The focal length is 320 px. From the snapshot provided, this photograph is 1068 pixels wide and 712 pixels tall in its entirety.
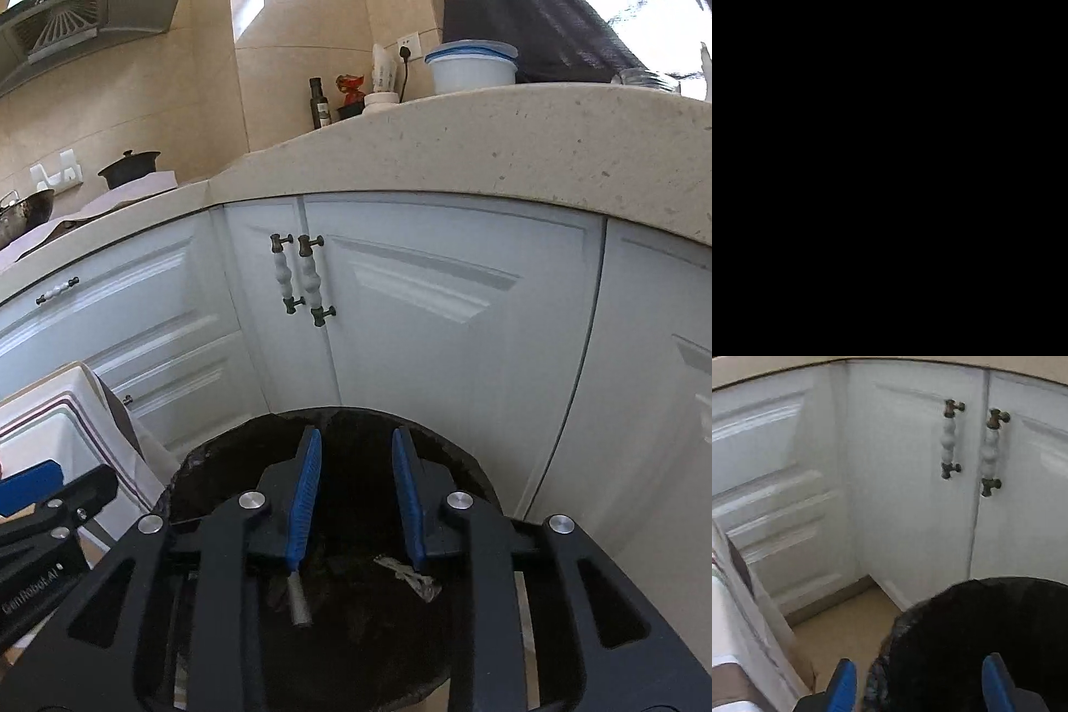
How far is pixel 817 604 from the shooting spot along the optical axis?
93.9 cm

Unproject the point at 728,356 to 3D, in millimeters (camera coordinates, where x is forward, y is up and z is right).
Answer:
(489, 345, -306)

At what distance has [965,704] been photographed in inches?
13.25

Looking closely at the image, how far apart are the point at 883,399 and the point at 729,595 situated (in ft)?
1.520

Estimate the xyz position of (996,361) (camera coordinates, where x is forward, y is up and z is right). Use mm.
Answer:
(309, 197, 111)

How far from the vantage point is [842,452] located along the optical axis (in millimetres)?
750

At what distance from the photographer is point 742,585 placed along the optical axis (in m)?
0.359

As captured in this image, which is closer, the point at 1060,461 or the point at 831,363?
the point at 1060,461

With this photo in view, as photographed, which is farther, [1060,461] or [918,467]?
[918,467]

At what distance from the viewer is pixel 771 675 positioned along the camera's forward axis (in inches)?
9.88

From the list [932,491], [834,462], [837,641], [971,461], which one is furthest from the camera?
[837,641]

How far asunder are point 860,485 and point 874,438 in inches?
6.46

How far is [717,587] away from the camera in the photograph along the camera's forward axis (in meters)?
0.222

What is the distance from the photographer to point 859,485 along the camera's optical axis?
0.797m

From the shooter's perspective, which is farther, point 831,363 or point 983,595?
point 831,363

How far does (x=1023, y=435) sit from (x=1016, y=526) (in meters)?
0.124

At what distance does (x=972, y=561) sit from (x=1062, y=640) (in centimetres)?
23.8

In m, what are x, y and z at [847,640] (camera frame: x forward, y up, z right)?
(0.884, -0.302, -0.127)

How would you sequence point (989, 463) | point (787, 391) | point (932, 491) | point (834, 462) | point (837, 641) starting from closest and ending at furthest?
point (989, 463) < point (932, 491) < point (787, 391) < point (834, 462) < point (837, 641)

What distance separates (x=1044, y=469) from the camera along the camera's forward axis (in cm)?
33.9

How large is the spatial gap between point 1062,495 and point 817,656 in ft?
2.495

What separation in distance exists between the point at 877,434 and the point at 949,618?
17.84 inches

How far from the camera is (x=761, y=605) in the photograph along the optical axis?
452 millimetres
